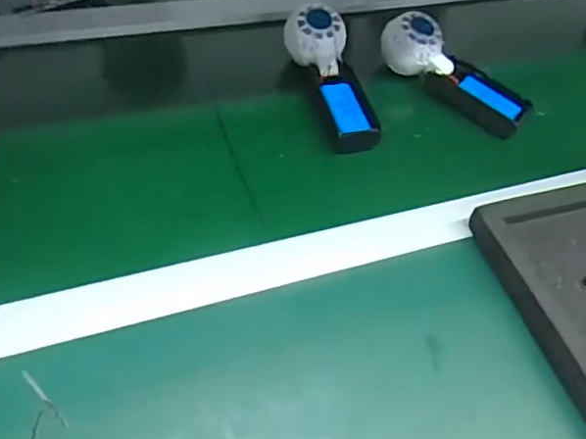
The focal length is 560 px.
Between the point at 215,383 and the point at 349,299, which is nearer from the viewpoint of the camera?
the point at 215,383

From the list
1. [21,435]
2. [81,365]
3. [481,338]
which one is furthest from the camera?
[481,338]

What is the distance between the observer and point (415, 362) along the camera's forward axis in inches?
15.88

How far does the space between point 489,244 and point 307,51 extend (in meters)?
0.264

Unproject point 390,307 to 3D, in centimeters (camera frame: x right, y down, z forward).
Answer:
(7.4, 6.6, 42.3)

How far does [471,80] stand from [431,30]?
67mm

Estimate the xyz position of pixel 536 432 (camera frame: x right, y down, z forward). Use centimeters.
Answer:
(16.7, 14.6, 38.5)

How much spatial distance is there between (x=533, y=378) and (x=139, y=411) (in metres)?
0.278

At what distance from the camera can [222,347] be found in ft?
1.300

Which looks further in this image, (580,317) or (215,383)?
(580,317)

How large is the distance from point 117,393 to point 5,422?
66 mm

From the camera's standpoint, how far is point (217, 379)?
384 mm

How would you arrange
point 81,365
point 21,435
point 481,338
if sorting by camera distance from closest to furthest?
1. point 21,435
2. point 81,365
3. point 481,338

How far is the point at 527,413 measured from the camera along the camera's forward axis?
0.393 m

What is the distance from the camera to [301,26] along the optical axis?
1.841 feet

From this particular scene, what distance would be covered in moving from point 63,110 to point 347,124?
48.6 cm

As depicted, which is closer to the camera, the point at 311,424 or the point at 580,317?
the point at 311,424

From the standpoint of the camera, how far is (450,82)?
0.581 metres

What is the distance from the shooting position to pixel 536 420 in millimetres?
389

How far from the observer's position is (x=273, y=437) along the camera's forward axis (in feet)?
1.199

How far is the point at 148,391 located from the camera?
1.220ft

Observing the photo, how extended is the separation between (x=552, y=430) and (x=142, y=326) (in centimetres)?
29.3

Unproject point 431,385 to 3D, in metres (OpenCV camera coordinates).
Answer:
(0.098, 0.117, 0.396)
